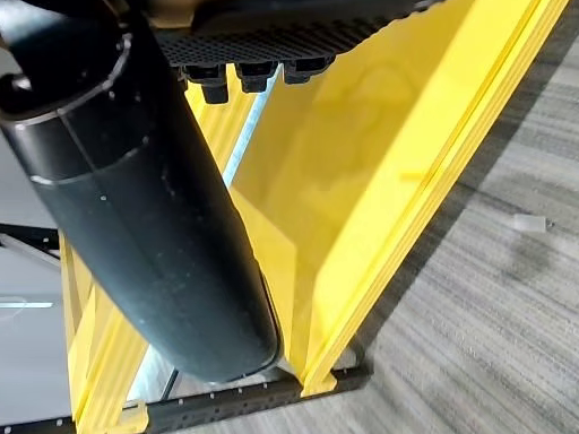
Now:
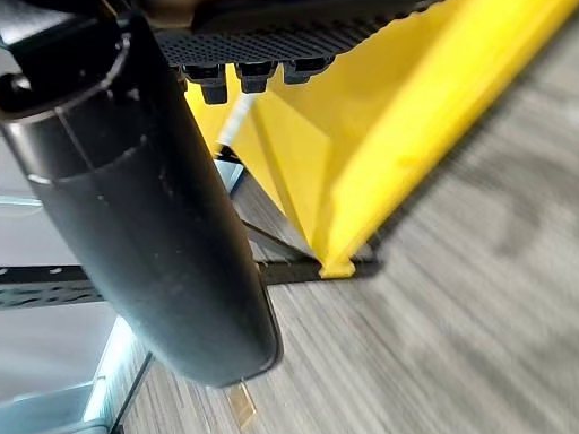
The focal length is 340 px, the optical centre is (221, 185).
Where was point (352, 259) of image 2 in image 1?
[333, 369]
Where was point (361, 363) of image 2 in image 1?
out of view
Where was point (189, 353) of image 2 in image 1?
on the gripper
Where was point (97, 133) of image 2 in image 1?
on the gripper
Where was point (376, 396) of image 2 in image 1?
out of view
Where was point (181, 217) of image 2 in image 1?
on the gripper
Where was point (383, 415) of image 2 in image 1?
out of view
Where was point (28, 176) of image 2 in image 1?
on the gripper
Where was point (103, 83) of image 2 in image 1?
on the gripper
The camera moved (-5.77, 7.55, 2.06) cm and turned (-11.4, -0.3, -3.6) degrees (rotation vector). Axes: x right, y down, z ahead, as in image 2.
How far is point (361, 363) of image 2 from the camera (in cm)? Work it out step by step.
Match in image 1: out of view, so can't triangulate
Estimated depth ≈ 65.9 cm
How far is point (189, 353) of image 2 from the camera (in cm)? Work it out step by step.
Match in image 1: it moves with the camera, so can't triangulate
Estimated depth ≈ 8.1 cm
